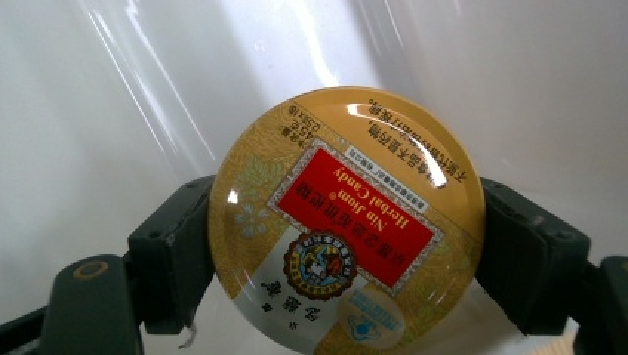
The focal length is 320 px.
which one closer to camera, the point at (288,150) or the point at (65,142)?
point at (288,150)

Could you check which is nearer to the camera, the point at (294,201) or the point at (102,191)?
point at (294,201)

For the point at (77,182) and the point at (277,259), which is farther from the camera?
point at (77,182)

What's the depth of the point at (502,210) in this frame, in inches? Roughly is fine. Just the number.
3

